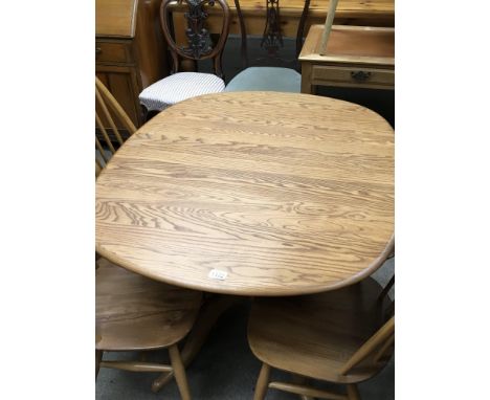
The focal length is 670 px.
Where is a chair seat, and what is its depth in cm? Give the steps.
Location: (316, 331)
Edges: (249, 342), (380, 319)
Apparent size = √((380 − 249)² + (342 − 319)²) = 133 px
True size ≈ 42.5 cm
Depth = focal length × true size ÷ apparent size = 670 × 42.5 ÷ 133 = 214.1 cm
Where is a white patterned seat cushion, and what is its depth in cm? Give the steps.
Location: (179, 89)
Edges: (139, 100), (221, 79)
Apparent size = √((221 − 139)² + (100 − 79)²) = 85 px
True size ≈ 44.2 cm
Depth = focal length × true size ÷ apparent size = 670 × 44.2 ÷ 85 = 348.4 cm
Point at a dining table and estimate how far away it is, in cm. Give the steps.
Location: (250, 196)
Edges: (95, 210), (393, 183)
Apparent size = √((393 − 95)² + (210 − 183)²) = 299 px
True size ≈ 94.4 cm
Depth = focal length × true size ÷ apparent size = 670 × 94.4 ÷ 299 = 211.5 cm
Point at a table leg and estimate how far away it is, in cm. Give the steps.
Location: (199, 332)
Edges: (155, 392), (227, 295)
Apparent size = √((227 − 155)² + (392 − 295)²) = 121 px
True size ≈ 47.0 cm
Depth = focal length × true size ÷ apparent size = 670 × 47.0 ÷ 121 = 260.2 cm
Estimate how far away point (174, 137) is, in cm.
240.7
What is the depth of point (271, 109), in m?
2.583
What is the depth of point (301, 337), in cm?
210.9
